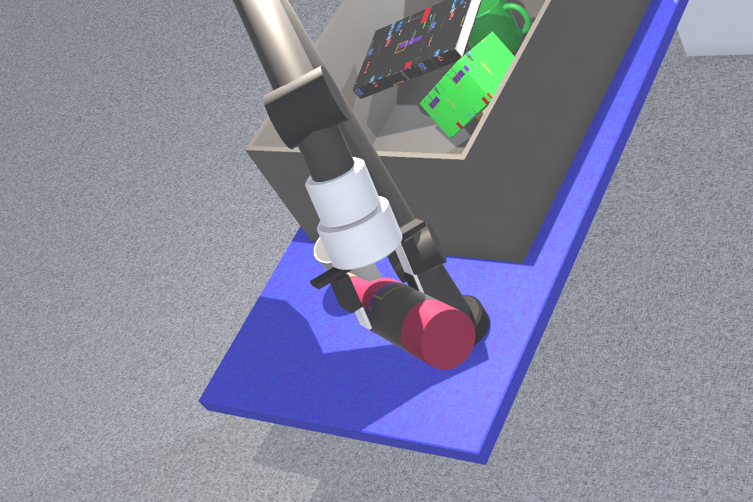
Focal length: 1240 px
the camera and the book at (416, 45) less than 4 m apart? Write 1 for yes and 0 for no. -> 1
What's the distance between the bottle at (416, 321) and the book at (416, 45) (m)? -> 0.83 m
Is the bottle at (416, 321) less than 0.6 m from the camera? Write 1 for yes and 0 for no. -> 0
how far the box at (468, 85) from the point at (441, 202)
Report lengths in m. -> 0.20 m
